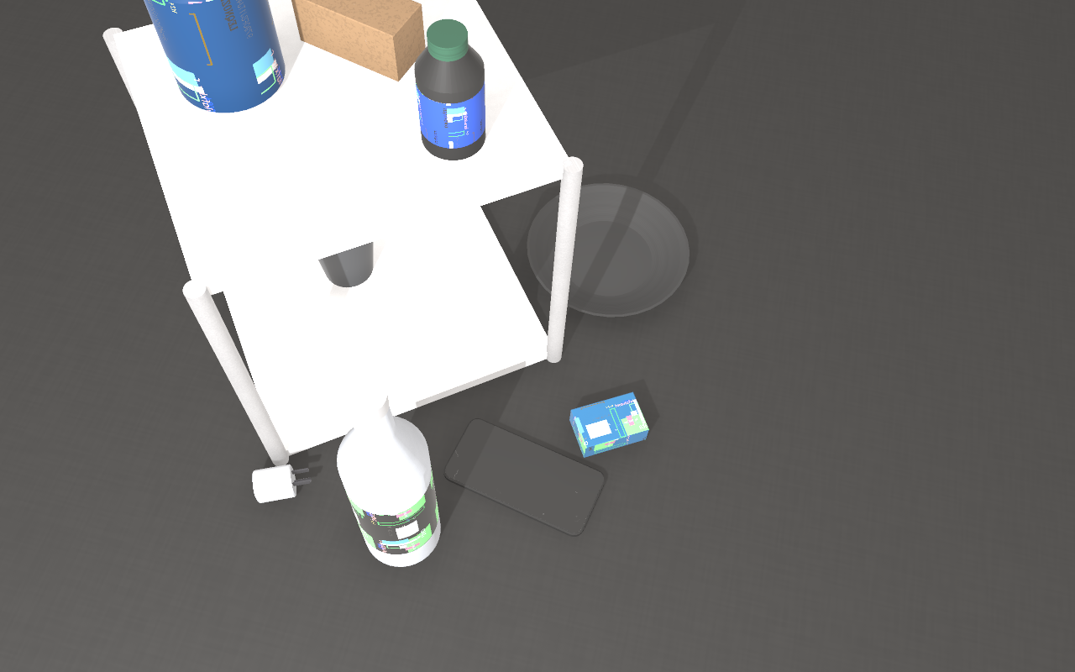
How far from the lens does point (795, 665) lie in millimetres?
911

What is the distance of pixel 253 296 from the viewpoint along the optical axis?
1.078m

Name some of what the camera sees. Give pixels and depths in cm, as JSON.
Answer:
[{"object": "bottle", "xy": [450, 92], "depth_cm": 71.9}]

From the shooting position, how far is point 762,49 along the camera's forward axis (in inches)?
51.88

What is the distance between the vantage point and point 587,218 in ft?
3.796

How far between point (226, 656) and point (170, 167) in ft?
1.479

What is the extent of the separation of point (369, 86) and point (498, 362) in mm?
344

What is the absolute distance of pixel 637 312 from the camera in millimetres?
1072

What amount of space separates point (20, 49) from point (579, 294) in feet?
2.686

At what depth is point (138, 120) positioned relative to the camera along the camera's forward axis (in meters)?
1.218

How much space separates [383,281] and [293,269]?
0.341 feet

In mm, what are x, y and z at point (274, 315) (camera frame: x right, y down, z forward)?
(-291, -23, 1067)

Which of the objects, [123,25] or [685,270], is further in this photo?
[123,25]

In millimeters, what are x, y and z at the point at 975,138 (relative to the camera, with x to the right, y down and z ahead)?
(567, -256, 1250)

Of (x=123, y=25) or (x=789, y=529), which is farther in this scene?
(x=123, y=25)

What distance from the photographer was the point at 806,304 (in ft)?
3.654

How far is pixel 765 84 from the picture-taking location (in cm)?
128.6

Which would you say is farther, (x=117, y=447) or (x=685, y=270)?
(x=685, y=270)
